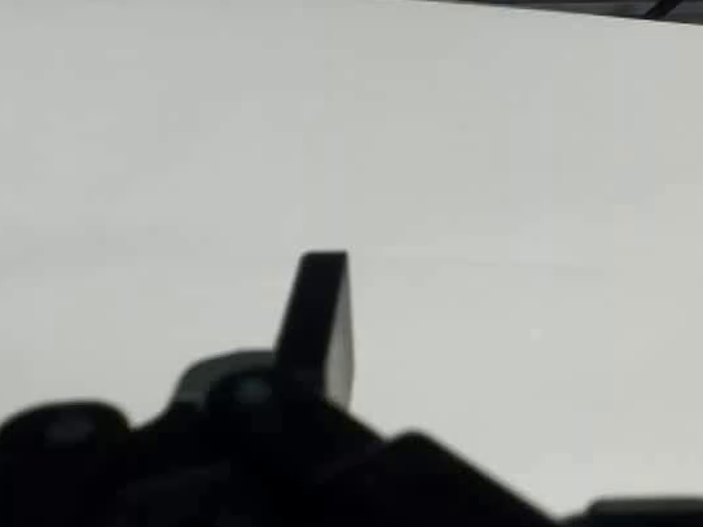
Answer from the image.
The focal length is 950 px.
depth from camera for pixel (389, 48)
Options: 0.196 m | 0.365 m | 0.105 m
0.365 m
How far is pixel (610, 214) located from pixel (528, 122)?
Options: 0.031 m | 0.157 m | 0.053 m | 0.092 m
0.053 m
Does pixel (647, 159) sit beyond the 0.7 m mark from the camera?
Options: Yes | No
No
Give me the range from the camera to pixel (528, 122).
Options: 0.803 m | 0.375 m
0.375 m
